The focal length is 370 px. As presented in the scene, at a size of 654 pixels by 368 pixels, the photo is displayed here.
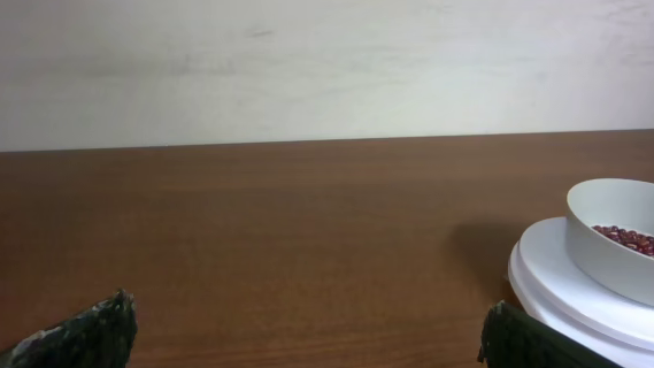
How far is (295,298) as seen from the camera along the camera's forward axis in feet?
1.067

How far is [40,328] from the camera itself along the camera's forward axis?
294 millimetres

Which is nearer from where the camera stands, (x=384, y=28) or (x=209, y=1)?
(x=209, y=1)

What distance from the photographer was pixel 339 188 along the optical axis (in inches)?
19.41

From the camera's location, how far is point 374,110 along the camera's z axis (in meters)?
0.615

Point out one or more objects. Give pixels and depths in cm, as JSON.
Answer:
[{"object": "pale wall", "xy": [315, 50], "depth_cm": 56.4}, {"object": "bowl", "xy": [625, 254], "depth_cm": 25.2}]

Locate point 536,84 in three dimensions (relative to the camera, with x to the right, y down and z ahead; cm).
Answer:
(33.9, -16.1, 61.4)

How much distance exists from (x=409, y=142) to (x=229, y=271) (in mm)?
384

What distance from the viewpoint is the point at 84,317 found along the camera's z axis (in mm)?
75

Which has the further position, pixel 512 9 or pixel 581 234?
pixel 512 9

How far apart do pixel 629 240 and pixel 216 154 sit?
1.680 feet

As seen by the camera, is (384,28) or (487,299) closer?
(487,299)

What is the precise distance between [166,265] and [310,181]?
0.713ft

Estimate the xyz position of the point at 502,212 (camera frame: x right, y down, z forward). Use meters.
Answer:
(0.207, 0.033, 0.444)

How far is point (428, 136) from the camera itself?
643mm

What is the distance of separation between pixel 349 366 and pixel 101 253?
278mm

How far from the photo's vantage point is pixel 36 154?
1.920ft

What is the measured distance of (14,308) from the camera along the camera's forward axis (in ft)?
1.021
